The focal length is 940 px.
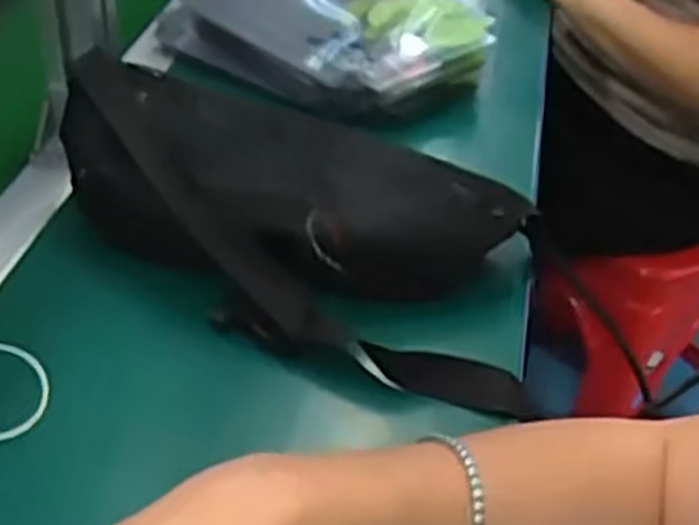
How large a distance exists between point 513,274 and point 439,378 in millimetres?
115

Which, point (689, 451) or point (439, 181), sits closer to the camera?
point (689, 451)

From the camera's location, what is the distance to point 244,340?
1.679 feet

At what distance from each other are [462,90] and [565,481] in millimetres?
424

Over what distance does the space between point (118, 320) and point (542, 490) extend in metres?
0.254

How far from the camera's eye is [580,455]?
0.381m

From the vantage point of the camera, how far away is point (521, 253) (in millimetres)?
584

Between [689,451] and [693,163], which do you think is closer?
[689,451]

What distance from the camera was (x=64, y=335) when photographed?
49.9 cm

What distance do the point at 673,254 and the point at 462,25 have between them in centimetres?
42.9

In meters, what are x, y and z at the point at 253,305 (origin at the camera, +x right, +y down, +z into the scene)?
(-0.052, 0.023, 0.512)

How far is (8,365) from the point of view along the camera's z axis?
18.90 inches

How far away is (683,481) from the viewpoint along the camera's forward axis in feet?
1.197

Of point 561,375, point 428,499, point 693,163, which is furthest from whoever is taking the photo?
point 561,375

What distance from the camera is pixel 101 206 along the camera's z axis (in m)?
0.546

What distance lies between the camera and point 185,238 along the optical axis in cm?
51.4

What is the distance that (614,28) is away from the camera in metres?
0.817

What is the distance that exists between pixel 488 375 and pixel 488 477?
0.129 meters

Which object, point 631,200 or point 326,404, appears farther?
point 631,200

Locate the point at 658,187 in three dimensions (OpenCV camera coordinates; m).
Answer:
(0.314, -0.076, 0.949)

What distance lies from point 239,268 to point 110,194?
0.093 metres

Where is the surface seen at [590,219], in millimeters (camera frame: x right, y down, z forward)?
(249, -44, 968)

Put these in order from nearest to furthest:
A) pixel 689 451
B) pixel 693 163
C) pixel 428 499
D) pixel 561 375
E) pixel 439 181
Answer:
pixel 428 499 < pixel 689 451 < pixel 439 181 < pixel 693 163 < pixel 561 375
